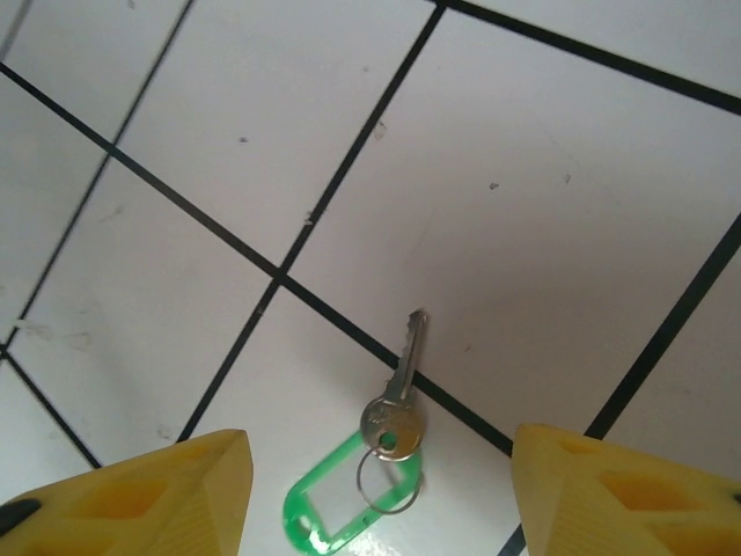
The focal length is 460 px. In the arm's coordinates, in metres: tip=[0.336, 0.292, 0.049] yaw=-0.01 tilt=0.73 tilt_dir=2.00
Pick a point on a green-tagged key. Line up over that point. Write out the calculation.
Green-tagged key: pixel (400, 395)
Going straight down, the gripper lands at: (423, 429)
Error right in the picture ≈ -0.007 m
Error up in the picture ≈ 0.009 m
Picture right, in the arm's axes = (cos(yaw), sin(yaw)) = (cos(-0.01), sin(-0.01)) = (1.000, -0.010)
Picture up, in the arm's axes = (-sin(yaw), cos(yaw)) = (0.010, 1.000)
Move = error right × picture right + error up × picture up = -0.007 × (1.000, -0.010) + 0.009 × (0.010, 1.000) = (-0.007, 0.009) m
New position = tip + move = (0.336, 0.292) + (-0.007, 0.009) = (0.329, 0.301) m
Length of the move = √((-0.007)² + 0.009²) = 0.011 m
Already lined up (within 0.02 m)? 0.011 < 0.02, so yes
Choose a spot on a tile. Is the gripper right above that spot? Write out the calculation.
Tile: pixel (521, 232)
Going straight down, the gripper lands at: (423, 429)
Error right in the picture ≈ 0.028 m
Error up in the picture ≈ 0.052 m
Picture right, in the arm's axes = (cos(yaw), sin(yaw)) = (cos(-0.01), sin(-0.01)) = (1.000, -0.010)
Picture up, in the arm's axes = (-sin(yaw), cos(yaw)) = (0.010, 1.000)
Move = error right × picture right + error up × picture up = 0.028 × (1.000, -0.010) + 0.052 × (0.010, 1.000) = (0.029, 0.052) m
New position = tip + move = (0.336, 0.292) + (0.029, 0.052) = (0.365, 0.344) m
Length of the move = √(0.029² + 0.052²) = 0.060 m
Lined up (within 0.02 m)? 0.060 ≥ 0.02, so no
